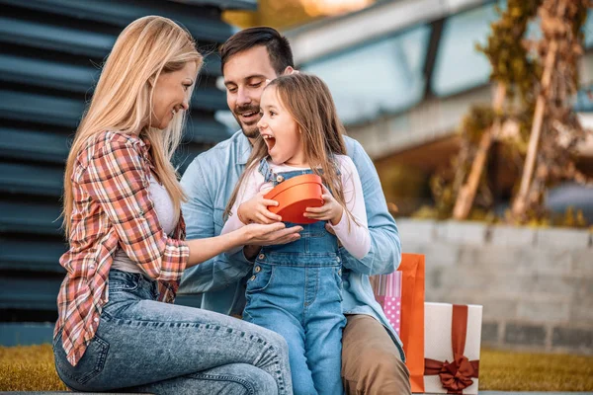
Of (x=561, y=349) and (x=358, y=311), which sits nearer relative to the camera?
(x=358, y=311)

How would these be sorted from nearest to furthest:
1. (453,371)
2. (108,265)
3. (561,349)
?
(108,265), (453,371), (561,349)

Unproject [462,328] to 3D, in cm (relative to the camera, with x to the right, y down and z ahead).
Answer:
(71, 56, 742)

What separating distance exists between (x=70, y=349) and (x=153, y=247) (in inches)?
15.4

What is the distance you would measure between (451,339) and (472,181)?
946 centimetres

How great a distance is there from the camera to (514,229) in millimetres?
14137

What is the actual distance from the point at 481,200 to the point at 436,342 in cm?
1008

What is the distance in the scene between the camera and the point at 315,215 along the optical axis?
18.0 feet

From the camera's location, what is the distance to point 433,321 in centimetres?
746

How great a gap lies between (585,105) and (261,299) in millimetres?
19490

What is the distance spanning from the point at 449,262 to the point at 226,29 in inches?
192

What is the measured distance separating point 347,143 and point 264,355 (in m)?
1.80

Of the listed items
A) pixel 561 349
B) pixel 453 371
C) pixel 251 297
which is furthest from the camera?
pixel 561 349

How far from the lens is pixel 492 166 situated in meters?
18.1

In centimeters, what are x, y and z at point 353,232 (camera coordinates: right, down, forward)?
(19, 12, 578)

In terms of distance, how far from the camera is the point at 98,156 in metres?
5.11

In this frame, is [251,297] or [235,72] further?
[235,72]

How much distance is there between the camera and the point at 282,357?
16.8ft

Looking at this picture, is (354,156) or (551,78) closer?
(354,156)

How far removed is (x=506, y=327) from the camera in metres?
13.8

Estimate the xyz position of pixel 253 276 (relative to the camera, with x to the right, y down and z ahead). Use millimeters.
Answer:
(-149, 276, 6032)

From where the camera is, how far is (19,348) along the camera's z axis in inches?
345

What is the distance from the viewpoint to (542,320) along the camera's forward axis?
13.7m
